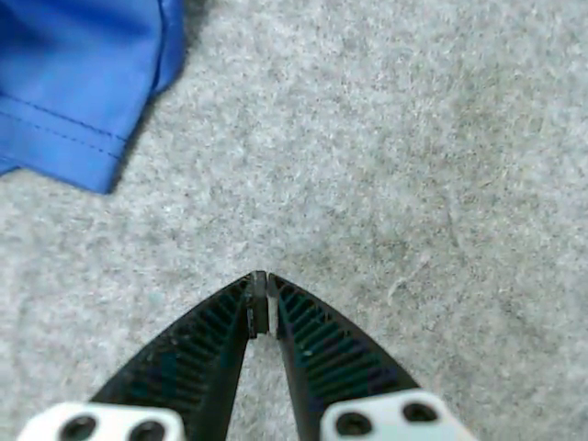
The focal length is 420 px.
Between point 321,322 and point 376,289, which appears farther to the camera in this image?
point 376,289

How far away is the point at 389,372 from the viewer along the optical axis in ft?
0.285

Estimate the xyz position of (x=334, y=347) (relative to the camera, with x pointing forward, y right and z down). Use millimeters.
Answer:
(95, 12, 30)

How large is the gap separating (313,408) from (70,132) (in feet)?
0.358

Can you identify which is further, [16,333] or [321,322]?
[16,333]

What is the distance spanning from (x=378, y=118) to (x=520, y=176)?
2.15 inches

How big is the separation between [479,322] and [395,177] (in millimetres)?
58

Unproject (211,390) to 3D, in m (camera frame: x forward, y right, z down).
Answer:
(0.085, -0.014, 0.035)

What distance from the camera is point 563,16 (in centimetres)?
14.9

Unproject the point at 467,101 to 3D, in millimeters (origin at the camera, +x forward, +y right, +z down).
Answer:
(145, 64, -40)

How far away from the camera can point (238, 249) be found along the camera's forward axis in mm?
140

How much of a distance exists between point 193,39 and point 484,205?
0.114m

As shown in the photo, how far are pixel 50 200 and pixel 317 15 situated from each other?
107 millimetres

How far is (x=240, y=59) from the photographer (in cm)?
13.9

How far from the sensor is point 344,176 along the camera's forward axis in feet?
0.465

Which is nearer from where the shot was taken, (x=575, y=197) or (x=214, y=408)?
(x=214, y=408)

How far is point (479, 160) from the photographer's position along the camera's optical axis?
146 millimetres

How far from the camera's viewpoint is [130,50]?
5.00 inches

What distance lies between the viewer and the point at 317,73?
141 mm

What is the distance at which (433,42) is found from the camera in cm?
14.4

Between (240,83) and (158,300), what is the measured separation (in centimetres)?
7.7
